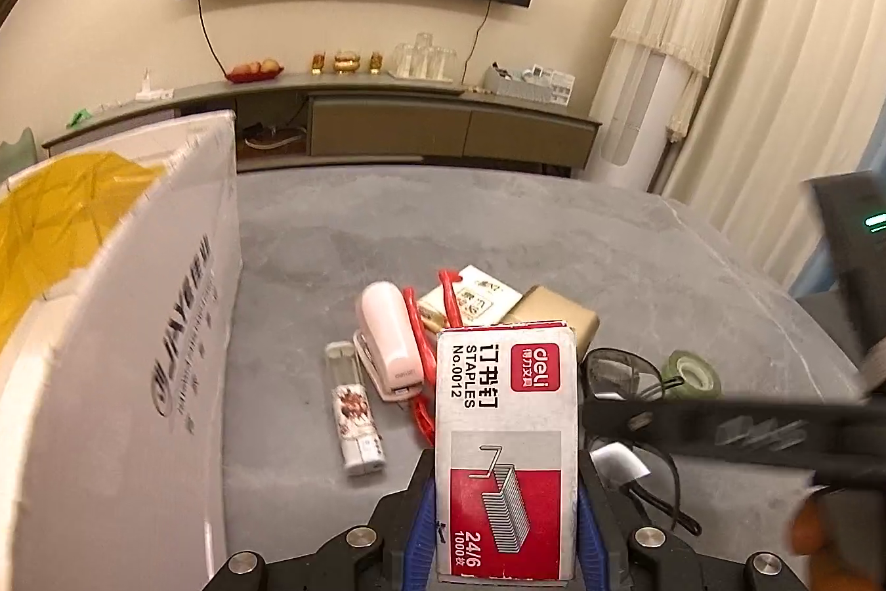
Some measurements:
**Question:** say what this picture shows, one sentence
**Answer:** A gripper holds up a red and white box over a grey table with some stationery and other small items on it.

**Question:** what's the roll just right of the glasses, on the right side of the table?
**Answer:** It looks like a roll of green tape.

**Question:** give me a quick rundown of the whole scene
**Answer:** A grey marble-look table fills the middle, with small items such as a stapler, glasses and tape grouped on it and a big open white box on the left. A gripper is holding a small box in front of the camera, and part of another black device shows on the right. Behind the table there's a low cabinet with glasses and a red dish on top, plus pale curtains to the right.

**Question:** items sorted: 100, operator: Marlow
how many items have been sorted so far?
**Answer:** 100 items have been sorted.

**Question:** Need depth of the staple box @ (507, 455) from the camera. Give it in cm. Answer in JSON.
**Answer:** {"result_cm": 10.0}

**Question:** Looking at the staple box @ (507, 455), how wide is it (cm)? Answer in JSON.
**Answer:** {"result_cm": 3.6}

